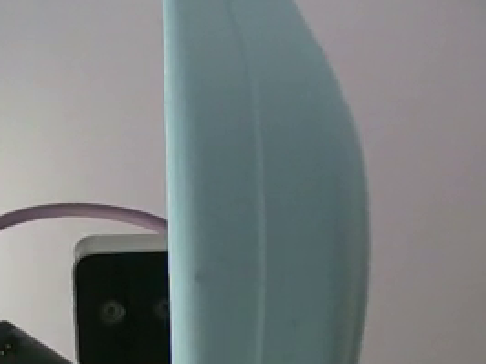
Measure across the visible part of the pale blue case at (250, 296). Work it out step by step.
Real size ≈ 1.6 cm
Edge pixels: (171, 298), (363, 294)
Apparent size = sqrt((363 - 171)^2 + (298 - 294)^2) = 192 px
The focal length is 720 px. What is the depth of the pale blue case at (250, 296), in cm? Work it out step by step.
Distance from the camera = focal length * real size / apparent size = 720 * 1.6 / 192 = 6.0 cm
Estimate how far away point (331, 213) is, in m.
0.056
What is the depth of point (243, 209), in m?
0.055
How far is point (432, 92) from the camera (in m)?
0.779
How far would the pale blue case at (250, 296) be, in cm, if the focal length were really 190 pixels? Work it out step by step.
Distance from the camera = focal length * real size / apparent size = 190 * 1.6 / 192 = 1.6 cm
